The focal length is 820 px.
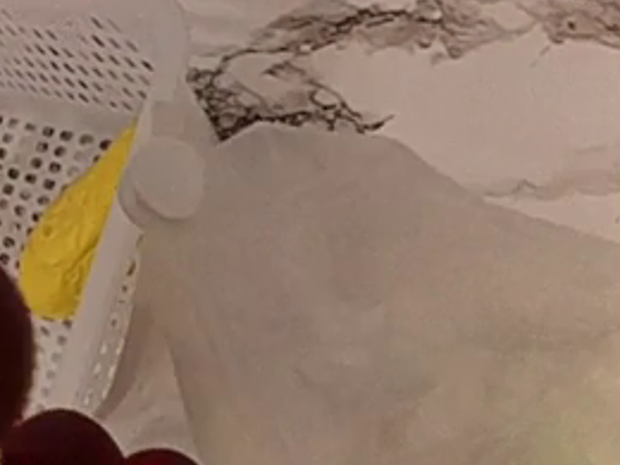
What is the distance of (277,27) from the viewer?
15.85 inches

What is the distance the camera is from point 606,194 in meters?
0.314

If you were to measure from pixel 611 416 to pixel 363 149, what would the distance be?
6.06 inches

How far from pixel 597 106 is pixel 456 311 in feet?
0.346

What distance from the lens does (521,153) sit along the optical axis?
0.334 m

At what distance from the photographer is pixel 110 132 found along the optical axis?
42.7 cm

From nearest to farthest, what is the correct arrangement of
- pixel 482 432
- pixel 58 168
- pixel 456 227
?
pixel 482 432, pixel 456 227, pixel 58 168

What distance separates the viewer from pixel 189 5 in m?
0.432

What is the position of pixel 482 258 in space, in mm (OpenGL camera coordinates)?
(67, -10, -314)

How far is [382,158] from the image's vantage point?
0.348 m

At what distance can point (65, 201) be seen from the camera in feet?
1.193

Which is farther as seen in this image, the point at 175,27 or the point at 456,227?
the point at 456,227

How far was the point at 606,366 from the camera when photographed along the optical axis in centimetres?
28.2

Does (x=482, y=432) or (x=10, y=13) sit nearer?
(x=482, y=432)

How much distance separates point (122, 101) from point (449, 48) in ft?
0.528

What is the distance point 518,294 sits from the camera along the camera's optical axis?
30.4 centimetres

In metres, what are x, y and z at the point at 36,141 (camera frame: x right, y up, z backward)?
(-0.156, 0.052, -0.452)

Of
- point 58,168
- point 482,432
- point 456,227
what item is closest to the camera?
point 482,432

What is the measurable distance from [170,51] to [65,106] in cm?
16.7

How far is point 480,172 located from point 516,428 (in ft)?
0.365

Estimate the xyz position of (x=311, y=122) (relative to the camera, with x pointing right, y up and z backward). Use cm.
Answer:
(0.1, 5.1, -38.1)

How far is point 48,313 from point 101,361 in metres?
0.089
